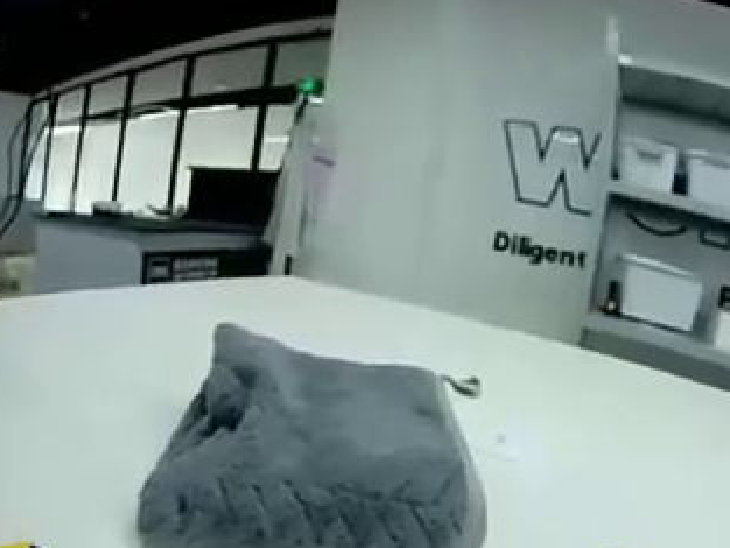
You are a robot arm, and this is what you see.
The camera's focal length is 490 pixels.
In the depth comparison of the point at (x=101, y=66) and the point at (x=612, y=201), the closer one is the point at (x=612, y=201).
Of the point at (x=103, y=542) and the point at (x=337, y=145), the one nearer the lens is the point at (x=103, y=542).
Of the two, the point at (x=703, y=246) and the point at (x=465, y=458), the farther is the point at (x=703, y=246).
The camera sees the point at (x=516, y=276) at a depth of 2.64m.
The segment joining the point at (x=465, y=458) and the point at (x=337, y=145) has a length of 2.83m.
